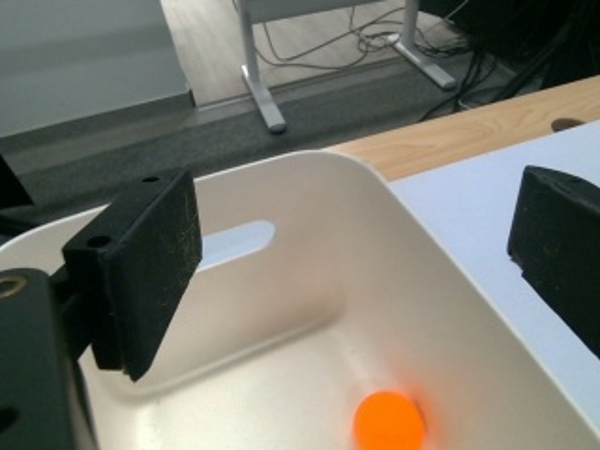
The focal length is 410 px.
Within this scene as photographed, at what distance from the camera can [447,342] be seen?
17.8 cm

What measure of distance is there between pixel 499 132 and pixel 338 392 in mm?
377

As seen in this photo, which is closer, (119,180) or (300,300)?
(300,300)

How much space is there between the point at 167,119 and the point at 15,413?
5.945 ft

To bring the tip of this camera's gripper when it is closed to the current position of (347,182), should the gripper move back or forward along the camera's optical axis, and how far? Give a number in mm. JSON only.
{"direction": "forward", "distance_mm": 99}

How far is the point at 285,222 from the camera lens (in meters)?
0.231

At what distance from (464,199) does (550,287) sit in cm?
30.7

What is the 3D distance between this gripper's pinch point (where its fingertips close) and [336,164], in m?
0.099

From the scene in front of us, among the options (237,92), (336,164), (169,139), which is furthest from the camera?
(237,92)

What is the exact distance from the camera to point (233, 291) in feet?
0.837

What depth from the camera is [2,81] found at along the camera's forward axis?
5.059 ft

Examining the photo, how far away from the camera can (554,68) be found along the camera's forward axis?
1437 millimetres

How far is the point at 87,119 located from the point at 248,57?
0.717 metres

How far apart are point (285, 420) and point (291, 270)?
3.78 inches

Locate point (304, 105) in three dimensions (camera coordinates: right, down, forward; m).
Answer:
(0.023, -0.509, 1.743)

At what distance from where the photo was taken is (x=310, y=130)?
1622 millimetres

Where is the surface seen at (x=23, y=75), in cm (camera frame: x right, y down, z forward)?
(-100.4, -54.4, 155.1)

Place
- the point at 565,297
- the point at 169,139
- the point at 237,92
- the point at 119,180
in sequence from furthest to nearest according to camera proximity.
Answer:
the point at 237,92 → the point at 169,139 → the point at 119,180 → the point at 565,297

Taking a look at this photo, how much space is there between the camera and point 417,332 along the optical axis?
203 millimetres

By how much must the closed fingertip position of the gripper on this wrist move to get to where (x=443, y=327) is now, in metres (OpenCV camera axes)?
(0.051, 0.050, 0.070)

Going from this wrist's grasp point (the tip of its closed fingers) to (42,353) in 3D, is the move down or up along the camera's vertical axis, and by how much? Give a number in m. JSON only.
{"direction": "down", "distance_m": 0.021}

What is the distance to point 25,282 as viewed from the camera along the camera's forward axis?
0.227ft

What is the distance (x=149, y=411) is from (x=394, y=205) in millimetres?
211

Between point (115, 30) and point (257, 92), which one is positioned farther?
point (257, 92)

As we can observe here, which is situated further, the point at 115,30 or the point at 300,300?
the point at 115,30

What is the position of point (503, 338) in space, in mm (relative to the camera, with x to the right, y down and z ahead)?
(72, 40, 138)

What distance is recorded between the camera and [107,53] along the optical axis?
1587 mm
